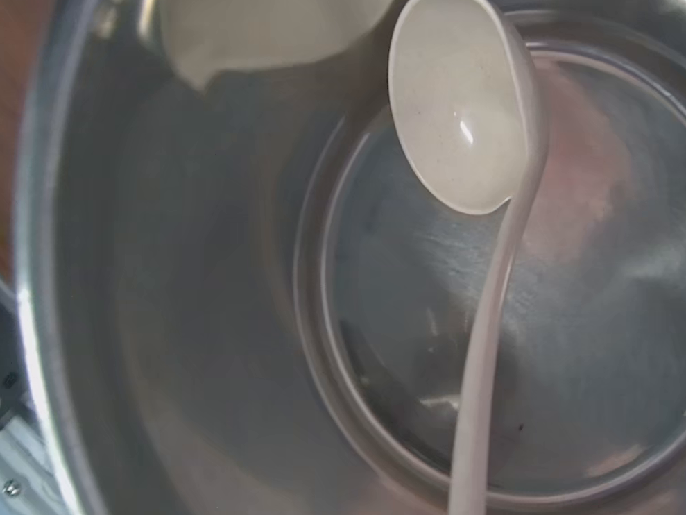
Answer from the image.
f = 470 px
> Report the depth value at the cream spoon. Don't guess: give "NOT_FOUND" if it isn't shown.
approximately 18.4 cm
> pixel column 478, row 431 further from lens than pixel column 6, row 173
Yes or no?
no
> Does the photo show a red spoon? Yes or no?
no
